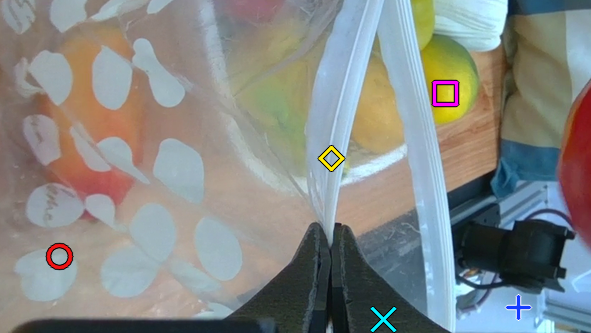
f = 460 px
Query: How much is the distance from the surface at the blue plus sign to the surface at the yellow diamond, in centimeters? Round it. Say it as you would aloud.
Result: eighty-two centimetres
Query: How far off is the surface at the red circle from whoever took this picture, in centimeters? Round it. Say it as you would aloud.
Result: twenty-nine centimetres
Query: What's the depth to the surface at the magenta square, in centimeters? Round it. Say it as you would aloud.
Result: thirty-six centimetres
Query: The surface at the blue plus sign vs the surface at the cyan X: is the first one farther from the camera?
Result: yes
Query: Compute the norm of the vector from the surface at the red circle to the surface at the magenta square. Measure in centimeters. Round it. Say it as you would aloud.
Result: twenty-nine centimetres
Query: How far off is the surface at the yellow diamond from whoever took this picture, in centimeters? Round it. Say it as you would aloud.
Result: thirteen centimetres
